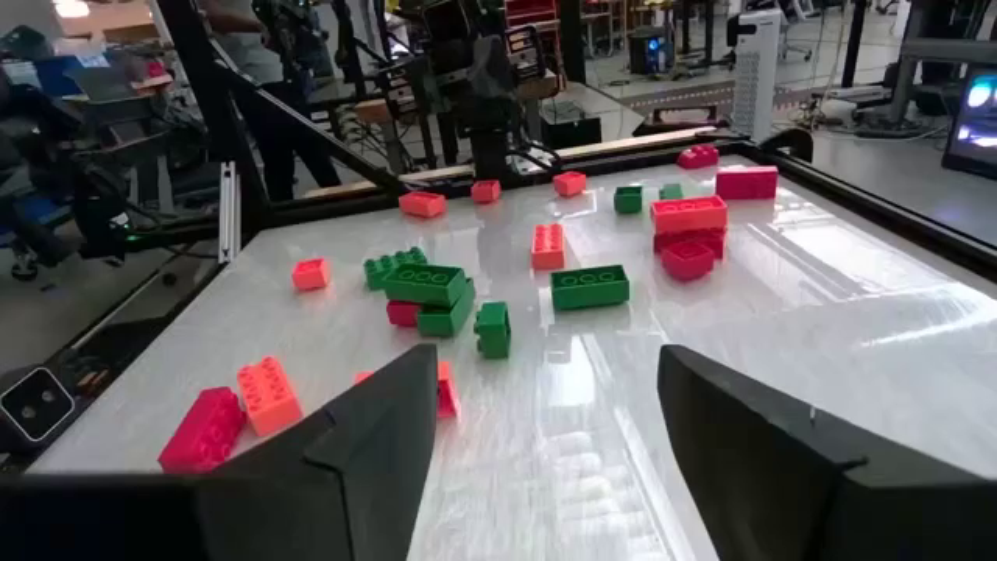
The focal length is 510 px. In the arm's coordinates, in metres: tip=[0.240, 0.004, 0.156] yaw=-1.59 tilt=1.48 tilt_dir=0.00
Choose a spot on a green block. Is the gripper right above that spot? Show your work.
Green block: at (589, 287)
Where the gripper would land: below the image
Offset right in the image ≈ 0.047 m
Offset up in the image ≈ 0.290 m
Image right, in the arm's axes = (cos(yaw), sin(yaw)) = (cos(-1.59), sin(-1.59)) = (-0.019, -1.000)
Image up, in the arm's axes = (-sin(yaw), cos(yaw)) = (1.000, -0.019)
Move = offset right × image right + offset up × image up = 0.047 × (-0.019, -1.000) + 0.290 × (1.000, -0.019) = (0.289, -0.053) m
New position = tip + move = (0.240, 0.004) + (0.289, -0.053) = (0.529, -0.049) m
Distance to move = √(0.289² + (-0.053)²) = 0.294 m
Lined up (within 0.02 m)? 0.294 ≥ 0.02, so no
